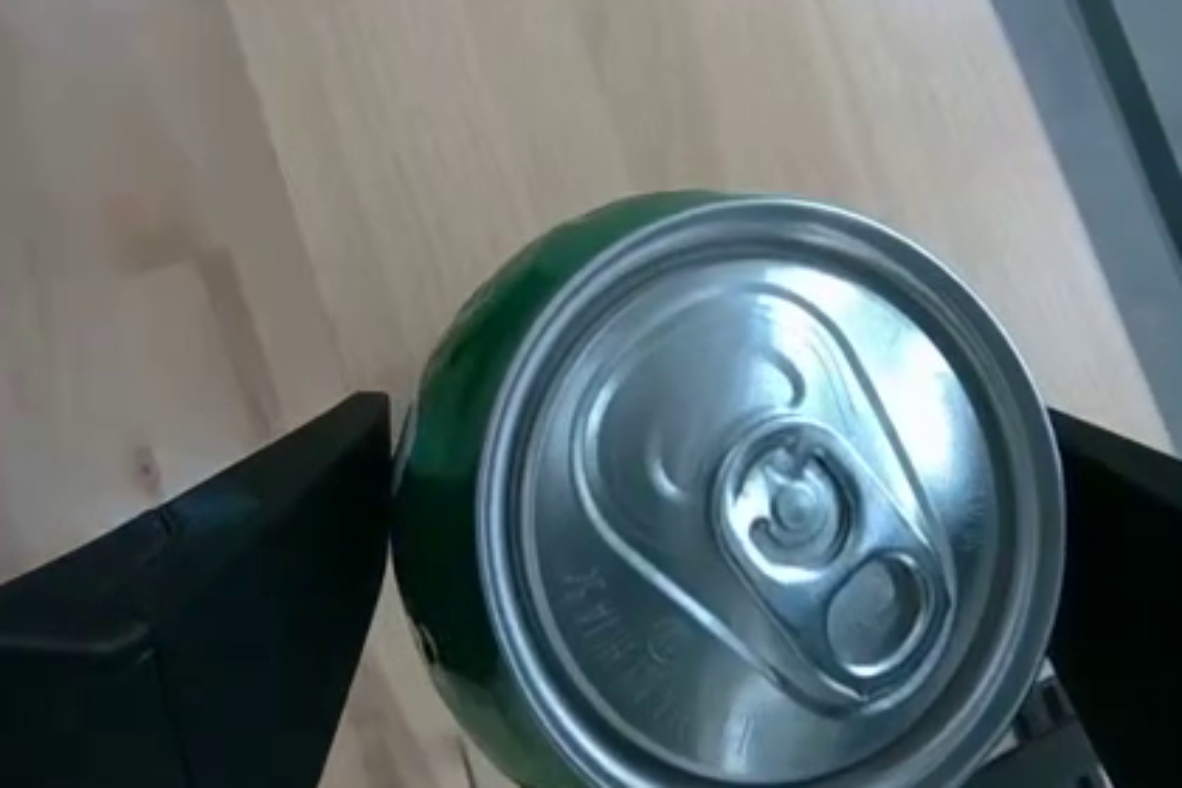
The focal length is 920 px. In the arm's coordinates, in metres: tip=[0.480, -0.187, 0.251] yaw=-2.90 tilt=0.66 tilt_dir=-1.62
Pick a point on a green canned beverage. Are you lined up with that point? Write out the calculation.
Green canned beverage: at (716, 493)
Where the gripper would land if lowered vertically: (713, 437)
Gap right in the image ~ -0.009 m
Gap up in the image ~ -0.007 m
Image right, in the arm's axes = (cos(yaw), sin(yaw)) = (cos(-2.90), sin(-2.90)) = (-0.971, -0.239)
Image up, in the arm's axes = (-sin(yaw), cos(yaw)) = (0.239, -0.971)
Move = gap right * image right + gap up * image up = -0.009 * (-0.971, -0.239) + (-0.007) * (0.239, -0.971) = (0.007, 0.009) m
Target = tip + move = (0.480, -0.187) + (0.007, 0.009) = (0.487, -0.178) m
Distance to move = sqrt(0.007**2 + 0.009**2) = 0.011 m
Lined up (within 0.02 m)? 0.011 < 0.02, so yes
